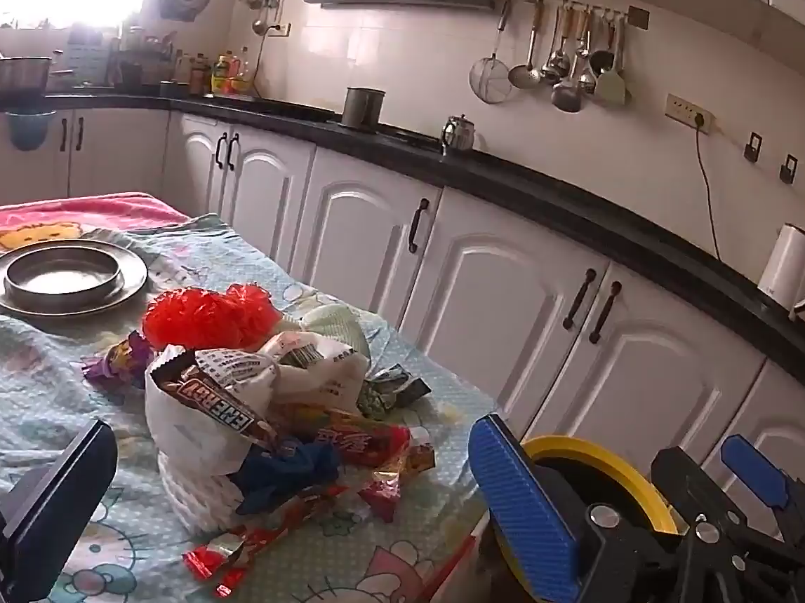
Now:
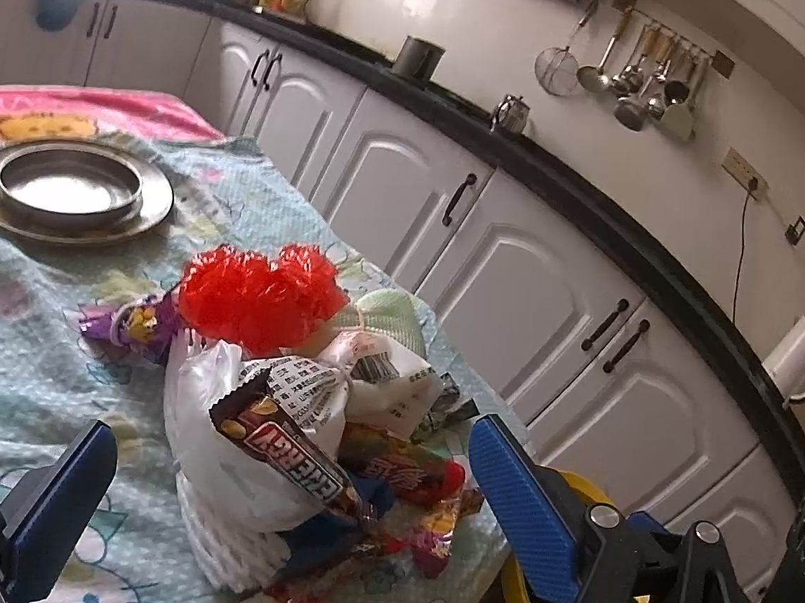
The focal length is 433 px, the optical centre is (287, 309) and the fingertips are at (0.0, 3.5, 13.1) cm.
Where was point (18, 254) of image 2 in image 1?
[30, 328]
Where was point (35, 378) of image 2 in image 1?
[51, 408]
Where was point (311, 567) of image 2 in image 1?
[262, 506]
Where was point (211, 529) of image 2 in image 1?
[182, 484]
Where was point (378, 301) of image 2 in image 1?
[318, 315]
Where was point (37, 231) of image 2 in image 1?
[42, 310]
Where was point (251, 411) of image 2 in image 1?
[182, 376]
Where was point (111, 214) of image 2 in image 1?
[98, 290]
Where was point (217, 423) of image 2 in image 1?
[161, 387]
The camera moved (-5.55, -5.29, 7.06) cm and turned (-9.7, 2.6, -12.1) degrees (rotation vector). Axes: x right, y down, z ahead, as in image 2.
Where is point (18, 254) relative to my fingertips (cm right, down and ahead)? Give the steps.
Match in image 1: (30, 328)
Lens distortion: large, but it mostly cancels out here
With the camera's turn undone = (30, 328) rotated by (9.7, -2.6, 12.1) degrees = (8, 195)
Parallax in y = 195 - 254 = -59 px
Pixels from centre = 195 - 309 = -114 px
Depth = (focal length × move down - pixels from centre × move ahead) / parallax = (433 × (-5.29) - (-114) × 7.06) / (-59) = (-2290.57 - (-804.84)) / (-59) = -1485.73 / (-59) = 25.2 cm
Right of the camera ≈ -18.3 cm
Down from the camera ≈ -3.7 cm
Offset = (right, down, depth) - fingertips = (-18.3, -3.7, 25.2) - (0.0, 3.5, 13.1) = (-18.3, -7.2, 12.1) cm
If I closed now, would that point be between the fingertips? no
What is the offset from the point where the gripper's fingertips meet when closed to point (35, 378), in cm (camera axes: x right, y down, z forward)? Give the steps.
Match in image 1: (51, 408)
Lens distortion: large, but it mostly cancels out here
With the camera's turn undone = (51, 408) rotated by (9.7, -2.6, 12.1) degrees = (20, 281)
Parallax in y = 281 - 378 = -97 px
Pixels from centre = 281 - 309 = -28 px
Depth = (focal length × move down - pixels from centre × move ahead) / parallax = (433 × (-5.29) - (-28) × 7.06) / (-97) = (-2290.57 - (-197.68)) / (-97) = -2092.89 / (-97) = 21.6 cm
Right of the camera ≈ -14.5 cm
Down from the camera ≈ 4.0 cm
Offset = (right, down, depth) - fingertips = (-14.5, 4.0, 21.6) - (0.0, 3.5, 13.1) = (-14.5, 0.5, 8.5) cm
If I closed now, would that point be between the fingertips? no
